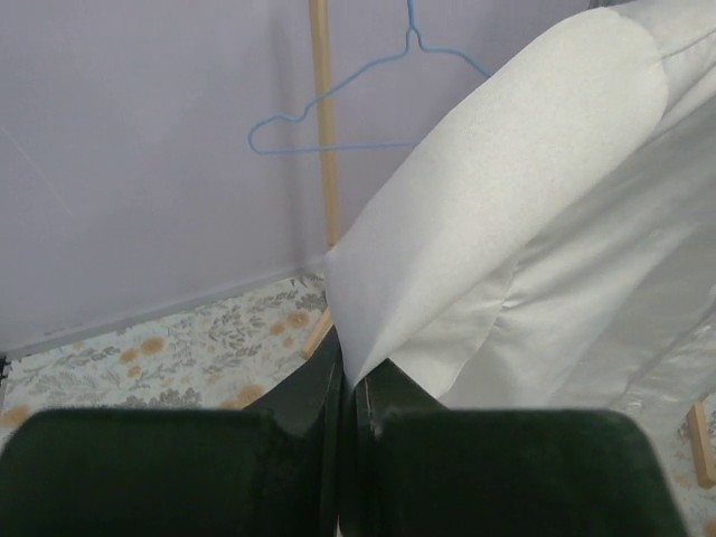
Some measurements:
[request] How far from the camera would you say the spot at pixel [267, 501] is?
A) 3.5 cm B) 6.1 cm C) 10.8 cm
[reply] A
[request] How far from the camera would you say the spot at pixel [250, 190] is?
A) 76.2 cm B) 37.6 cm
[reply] A
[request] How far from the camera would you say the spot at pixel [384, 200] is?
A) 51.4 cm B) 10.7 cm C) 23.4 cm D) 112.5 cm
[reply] B
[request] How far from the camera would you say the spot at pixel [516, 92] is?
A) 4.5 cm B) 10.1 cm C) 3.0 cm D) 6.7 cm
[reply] B
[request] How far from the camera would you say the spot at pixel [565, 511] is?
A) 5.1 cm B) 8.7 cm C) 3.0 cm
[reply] C
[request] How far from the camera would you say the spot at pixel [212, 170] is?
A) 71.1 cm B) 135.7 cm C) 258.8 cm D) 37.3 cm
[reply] A
